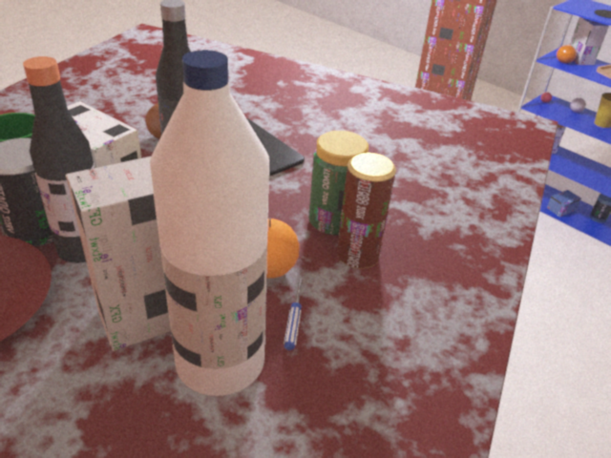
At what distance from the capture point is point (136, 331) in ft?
1.881

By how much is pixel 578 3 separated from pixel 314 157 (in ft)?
6.122

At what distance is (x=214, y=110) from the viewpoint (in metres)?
0.386

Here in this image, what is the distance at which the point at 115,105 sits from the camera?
0.976m

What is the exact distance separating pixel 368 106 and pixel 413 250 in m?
0.395

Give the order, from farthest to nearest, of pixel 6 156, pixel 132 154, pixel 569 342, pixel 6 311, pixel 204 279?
pixel 569 342 → pixel 132 154 → pixel 6 156 → pixel 6 311 → pixel 204 279

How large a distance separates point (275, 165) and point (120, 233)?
38.0 centimetres

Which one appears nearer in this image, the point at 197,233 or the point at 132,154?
the point at 197,233

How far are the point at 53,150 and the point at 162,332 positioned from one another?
21.5cm

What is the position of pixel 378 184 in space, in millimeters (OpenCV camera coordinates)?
(78, -47, 611)

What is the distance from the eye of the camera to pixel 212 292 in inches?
17.92

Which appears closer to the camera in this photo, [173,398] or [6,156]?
[173,398]

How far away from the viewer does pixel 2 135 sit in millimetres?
743

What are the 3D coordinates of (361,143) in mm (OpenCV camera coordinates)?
(67, -102, 686)

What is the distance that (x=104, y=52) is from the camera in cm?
114.8

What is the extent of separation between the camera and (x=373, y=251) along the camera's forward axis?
674 millimetres

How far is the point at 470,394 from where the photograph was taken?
55.9cm
